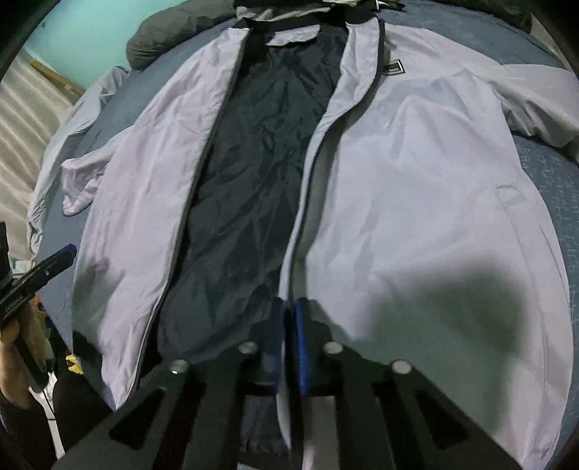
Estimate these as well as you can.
Prompt: What's the depth of the surface at [195, 121] in this frame? Roughly is fine.
Response: approx. 23 centimeters

Prompt: Please determine how far apart the surface at [378, 207] and the surface at [197, 71] are. Roughly is fine.
Response: approx. 33 centimeters

Prompt: Which one is more in the foreground, the surface at [378, 207] or the surface at [197, 71]?
Response: the surface at [378, 207]

Prompt: farther from camera: the surface at [254, 280] than the surface at [419, 264]?
Response: yes

Prompt: How much distance separates the camera from the surface at [466, 296]? Roughly is fine.
Response: approx. 10 centimeters

